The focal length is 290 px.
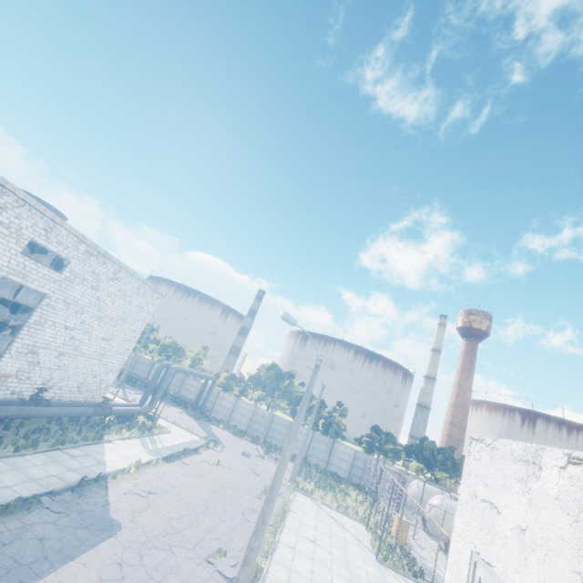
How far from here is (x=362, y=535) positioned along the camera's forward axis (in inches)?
820

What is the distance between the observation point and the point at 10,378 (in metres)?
18.3

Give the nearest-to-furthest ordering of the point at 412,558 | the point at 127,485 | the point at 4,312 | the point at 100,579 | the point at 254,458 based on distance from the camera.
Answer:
the point at 100,579 → the point at 127,485 → the point at 412,558 → the point at 4,312 → the point at 254,458

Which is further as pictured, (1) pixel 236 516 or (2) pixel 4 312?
(2) pixel 4 312

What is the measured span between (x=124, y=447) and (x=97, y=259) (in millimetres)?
13252

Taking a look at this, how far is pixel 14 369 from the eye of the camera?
18.3 metres

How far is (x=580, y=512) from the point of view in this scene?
16.2 feet

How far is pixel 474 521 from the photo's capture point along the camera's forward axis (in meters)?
7.70

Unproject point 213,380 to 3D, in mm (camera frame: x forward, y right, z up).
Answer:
(37531, -10028, -11435)

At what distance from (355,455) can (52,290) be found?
1459 inches

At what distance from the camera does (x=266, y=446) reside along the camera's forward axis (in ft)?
118

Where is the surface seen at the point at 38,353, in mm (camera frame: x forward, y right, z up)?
(19531, -16937, -4181)

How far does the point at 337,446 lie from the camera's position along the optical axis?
38281 mm

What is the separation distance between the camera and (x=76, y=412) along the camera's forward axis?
18.4 m

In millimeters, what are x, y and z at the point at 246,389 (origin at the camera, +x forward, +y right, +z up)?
(46781, -7236, -15716)

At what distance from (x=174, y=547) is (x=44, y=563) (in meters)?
4.52

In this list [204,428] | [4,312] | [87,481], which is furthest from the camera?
[204,428]

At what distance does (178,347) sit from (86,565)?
42566 millimetres

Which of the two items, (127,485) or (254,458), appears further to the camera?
(254,458)

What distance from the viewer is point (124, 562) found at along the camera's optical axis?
9.80 m

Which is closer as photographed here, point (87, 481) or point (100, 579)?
point (100, 579)

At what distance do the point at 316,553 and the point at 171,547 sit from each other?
837 centimetres

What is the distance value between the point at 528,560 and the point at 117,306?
1078 inches
